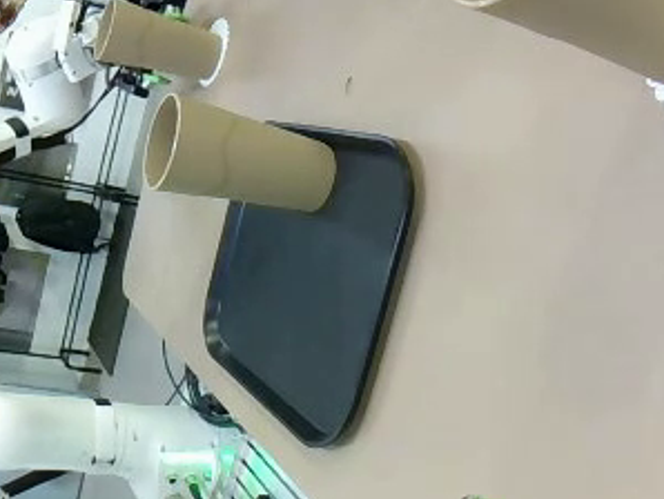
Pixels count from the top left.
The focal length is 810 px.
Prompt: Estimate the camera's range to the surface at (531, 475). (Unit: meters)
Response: I'd say 0.466 m.

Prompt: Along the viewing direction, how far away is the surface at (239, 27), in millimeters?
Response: Its depth is about 1020 mm.

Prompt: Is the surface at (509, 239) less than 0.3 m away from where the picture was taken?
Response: no

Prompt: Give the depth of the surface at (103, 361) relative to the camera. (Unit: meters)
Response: 4.367 m.

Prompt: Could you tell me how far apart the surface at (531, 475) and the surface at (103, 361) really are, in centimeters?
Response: Close to 417.5 cm.

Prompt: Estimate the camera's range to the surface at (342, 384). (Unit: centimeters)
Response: The camera is 66.2 cm from the surface at (342, 384).

